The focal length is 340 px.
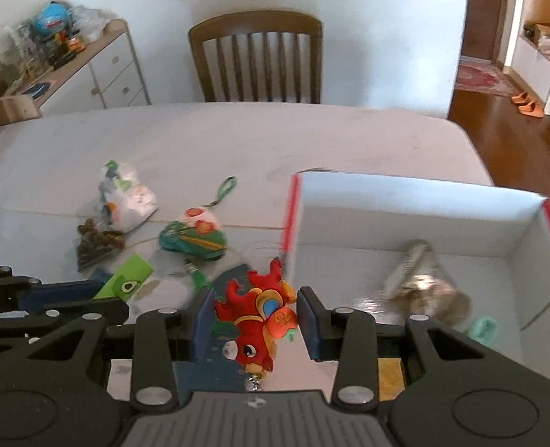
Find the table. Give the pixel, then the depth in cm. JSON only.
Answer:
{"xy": [213, 136], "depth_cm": 56.7}

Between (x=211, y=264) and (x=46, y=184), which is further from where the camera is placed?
(x=46, y=184)

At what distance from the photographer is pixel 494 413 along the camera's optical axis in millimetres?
46

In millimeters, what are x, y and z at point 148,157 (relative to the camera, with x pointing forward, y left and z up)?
(546, 213, 111)

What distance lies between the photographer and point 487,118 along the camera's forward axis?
186.6 cm

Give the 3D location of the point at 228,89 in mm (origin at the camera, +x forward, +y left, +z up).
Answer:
(1202, 171, 496)

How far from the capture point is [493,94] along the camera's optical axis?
2061 millimetres

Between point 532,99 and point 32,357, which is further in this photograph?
point 532,99

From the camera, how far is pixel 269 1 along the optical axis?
3.393 feet

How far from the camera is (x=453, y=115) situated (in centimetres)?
188.7

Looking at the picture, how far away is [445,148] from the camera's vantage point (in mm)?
511

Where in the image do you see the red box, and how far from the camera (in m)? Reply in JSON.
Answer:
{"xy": [420, 223], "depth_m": 0.352}

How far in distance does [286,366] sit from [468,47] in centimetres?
312.1

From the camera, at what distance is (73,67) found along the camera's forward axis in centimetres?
87.0

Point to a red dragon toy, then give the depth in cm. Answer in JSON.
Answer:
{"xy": [257, 320], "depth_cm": 13.4}

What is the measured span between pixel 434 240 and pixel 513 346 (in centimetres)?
15.8

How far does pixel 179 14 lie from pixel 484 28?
259.6 centimetres

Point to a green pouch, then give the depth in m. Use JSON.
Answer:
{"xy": [192, 240], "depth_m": 0.381}

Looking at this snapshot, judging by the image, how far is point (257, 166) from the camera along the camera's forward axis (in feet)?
1.661

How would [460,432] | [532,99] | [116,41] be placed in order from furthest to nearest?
1. [532,99]
2. [116,41]
3. [460,432]

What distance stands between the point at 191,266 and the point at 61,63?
98.3cm
